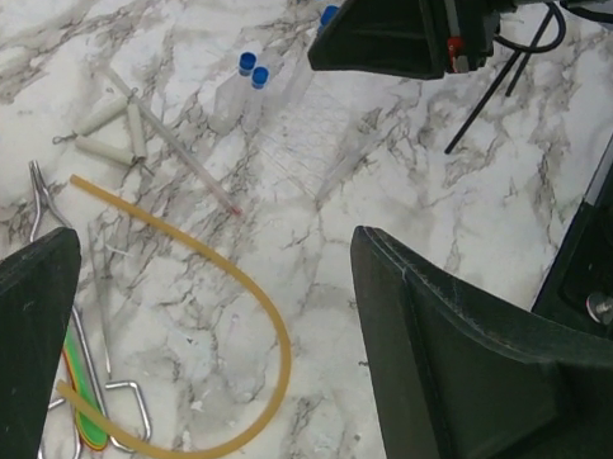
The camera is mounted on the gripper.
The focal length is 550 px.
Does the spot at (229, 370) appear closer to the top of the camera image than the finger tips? No.
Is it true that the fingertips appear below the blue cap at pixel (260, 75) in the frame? Yes.
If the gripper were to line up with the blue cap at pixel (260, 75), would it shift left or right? Right!
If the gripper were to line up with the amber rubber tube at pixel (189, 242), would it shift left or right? Left!
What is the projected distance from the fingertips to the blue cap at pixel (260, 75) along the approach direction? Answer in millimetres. Something like 260 millimetres.
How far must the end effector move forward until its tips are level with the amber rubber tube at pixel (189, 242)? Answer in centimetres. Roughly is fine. 16 centimetres ahead.
